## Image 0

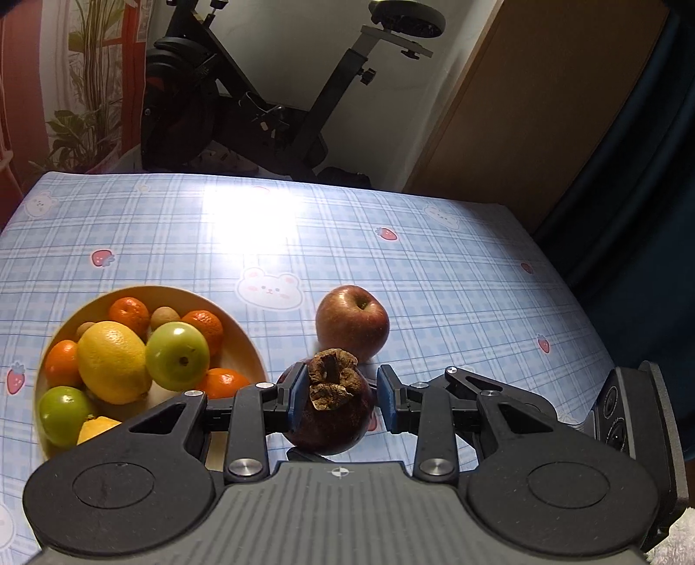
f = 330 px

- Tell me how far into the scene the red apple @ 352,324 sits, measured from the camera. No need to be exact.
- about 25 cm
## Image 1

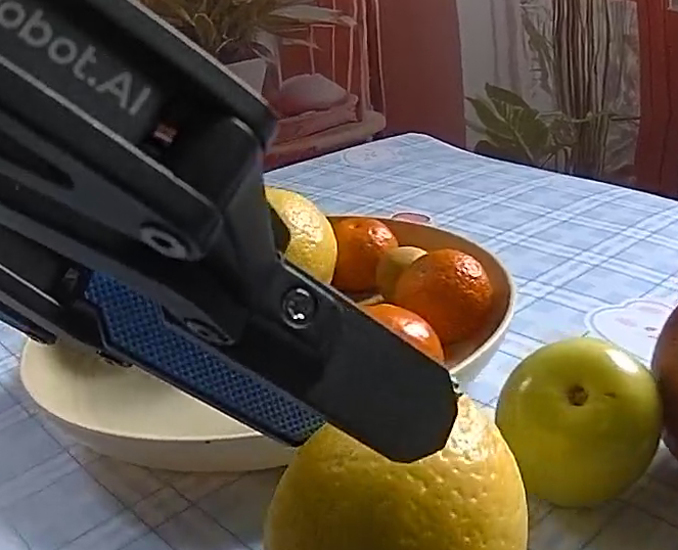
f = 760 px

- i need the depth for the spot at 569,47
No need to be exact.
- about 101 cm
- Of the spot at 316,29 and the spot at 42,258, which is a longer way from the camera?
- the spot at 316,29
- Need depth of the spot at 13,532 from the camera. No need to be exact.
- about 22 cm
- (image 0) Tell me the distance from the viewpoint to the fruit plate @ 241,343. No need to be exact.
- about 25 cm
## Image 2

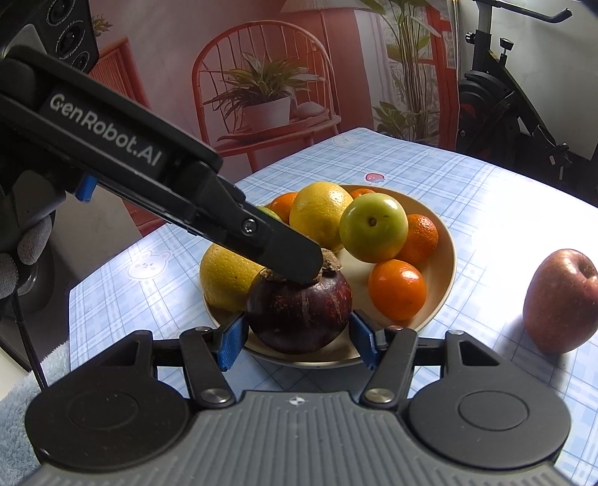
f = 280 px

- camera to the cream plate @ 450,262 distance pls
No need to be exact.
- about 17 cm
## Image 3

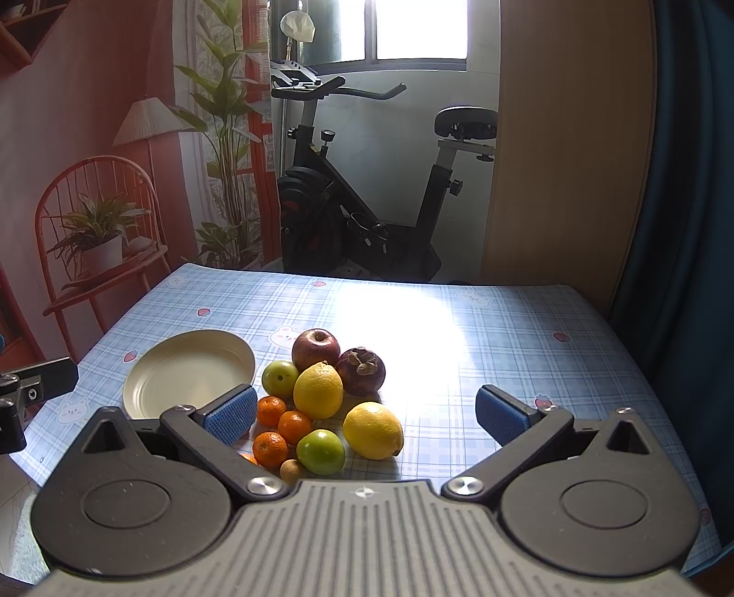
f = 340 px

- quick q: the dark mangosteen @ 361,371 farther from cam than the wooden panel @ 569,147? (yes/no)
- no
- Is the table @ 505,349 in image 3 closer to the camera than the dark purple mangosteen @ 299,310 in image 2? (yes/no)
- no
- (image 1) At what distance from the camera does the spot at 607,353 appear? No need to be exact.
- about 20 cm
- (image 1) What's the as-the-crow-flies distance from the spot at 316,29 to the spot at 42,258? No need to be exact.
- about 82 cm
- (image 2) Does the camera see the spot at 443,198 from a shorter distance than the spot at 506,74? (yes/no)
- yes
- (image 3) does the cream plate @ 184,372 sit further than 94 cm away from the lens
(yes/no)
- no
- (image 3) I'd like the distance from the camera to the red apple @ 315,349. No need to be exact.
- about 40 cm
